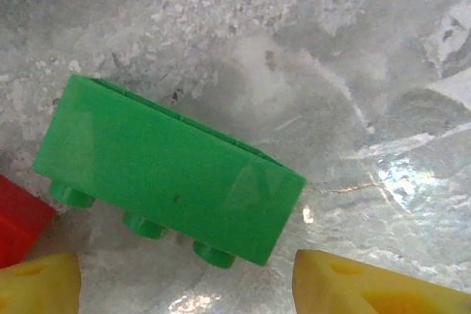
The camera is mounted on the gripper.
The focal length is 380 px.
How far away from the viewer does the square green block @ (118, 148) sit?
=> Approximately 6.8 centimetres.
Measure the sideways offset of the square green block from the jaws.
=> 1.2 centimetres to the left.
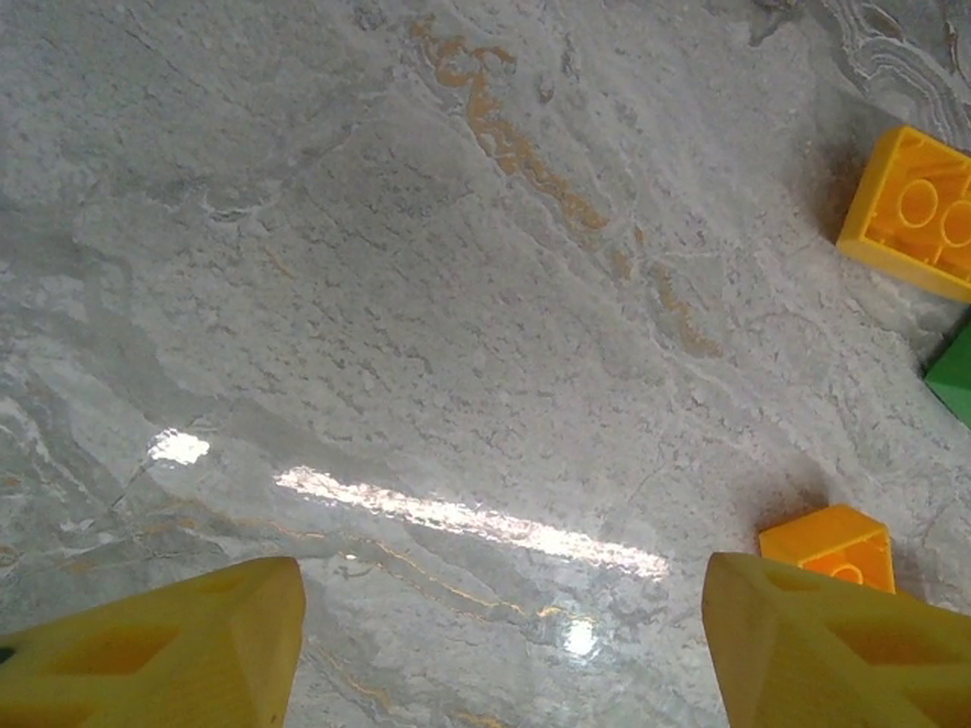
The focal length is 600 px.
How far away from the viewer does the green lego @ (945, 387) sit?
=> Approximately 18.7 centimetres.
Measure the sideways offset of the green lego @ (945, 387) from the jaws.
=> 14.2 centimetres to the right.
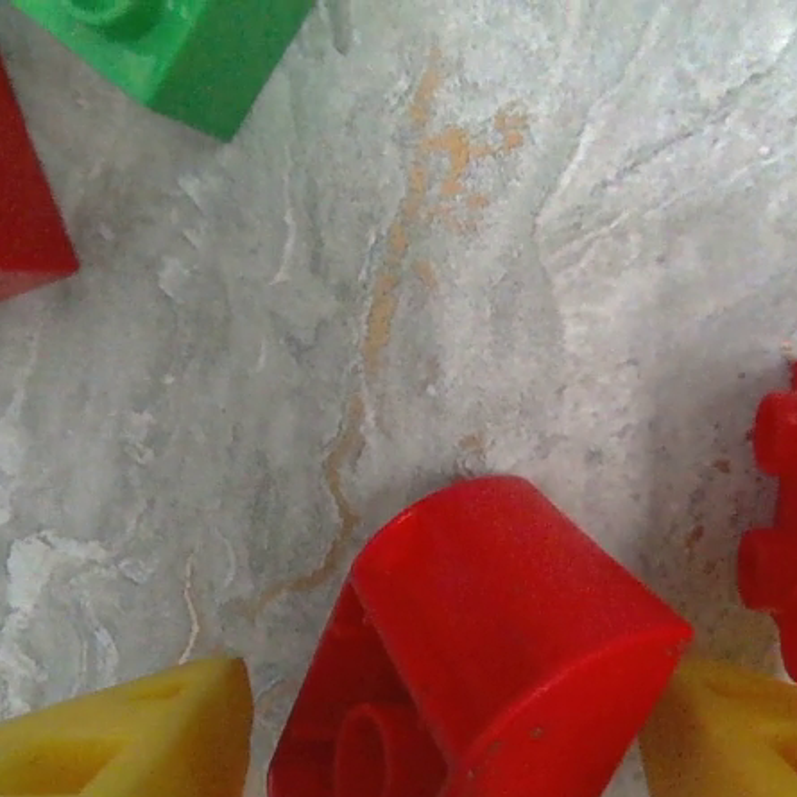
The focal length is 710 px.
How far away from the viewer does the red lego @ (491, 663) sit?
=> Approximately 6.4 centimetres.
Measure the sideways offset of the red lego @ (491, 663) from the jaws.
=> 0.4 centimetres to the right.
